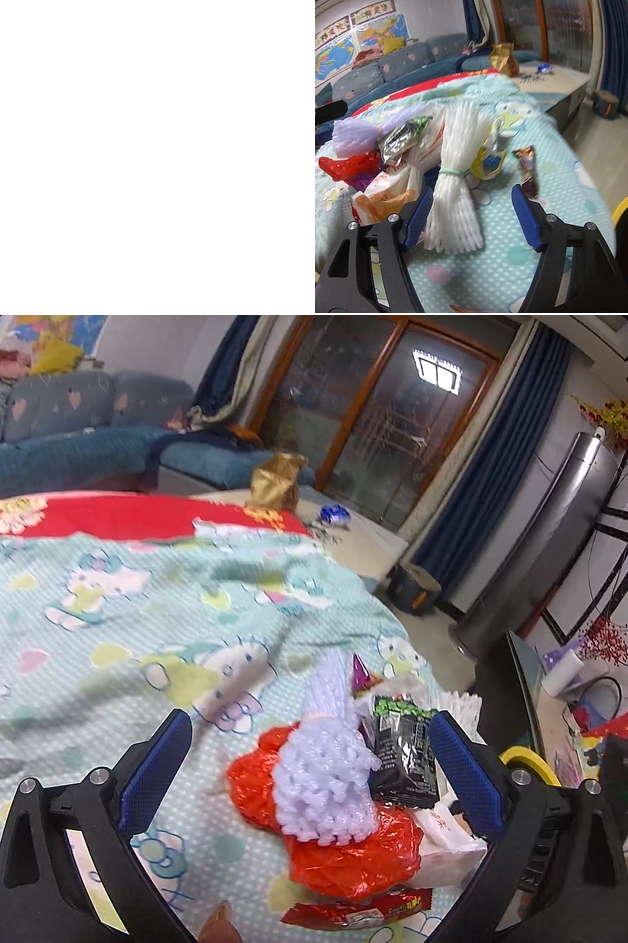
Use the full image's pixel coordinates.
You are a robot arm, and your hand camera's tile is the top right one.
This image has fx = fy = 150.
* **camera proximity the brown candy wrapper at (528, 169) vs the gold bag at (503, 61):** The brown candy wrapper.
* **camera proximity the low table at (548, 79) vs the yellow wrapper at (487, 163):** The yellow wrapper.
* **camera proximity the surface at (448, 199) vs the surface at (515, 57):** The surface at (448, 199).
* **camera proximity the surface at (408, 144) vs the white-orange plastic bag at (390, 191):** The white-orange plastic bag at (390, 191).
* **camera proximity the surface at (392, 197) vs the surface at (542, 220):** The surface at (542, 220).
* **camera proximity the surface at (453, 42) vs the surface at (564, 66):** The surface at (564, 66).
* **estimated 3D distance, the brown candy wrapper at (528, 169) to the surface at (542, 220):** 10.5 cm.
